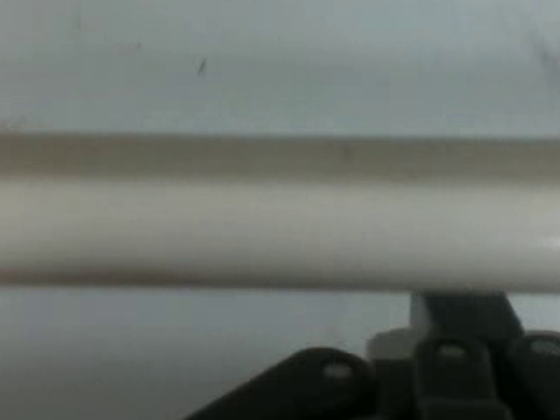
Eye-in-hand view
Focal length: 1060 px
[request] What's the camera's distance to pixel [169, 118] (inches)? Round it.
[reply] 11 in
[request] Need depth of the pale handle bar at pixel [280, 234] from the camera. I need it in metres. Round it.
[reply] 0.13 m
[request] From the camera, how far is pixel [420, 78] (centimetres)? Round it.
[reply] 27 cm
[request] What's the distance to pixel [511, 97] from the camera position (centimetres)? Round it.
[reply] 27 cm
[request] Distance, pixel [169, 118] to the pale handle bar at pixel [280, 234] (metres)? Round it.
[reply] 0.14 m
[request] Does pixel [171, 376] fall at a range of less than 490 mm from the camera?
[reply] Yes
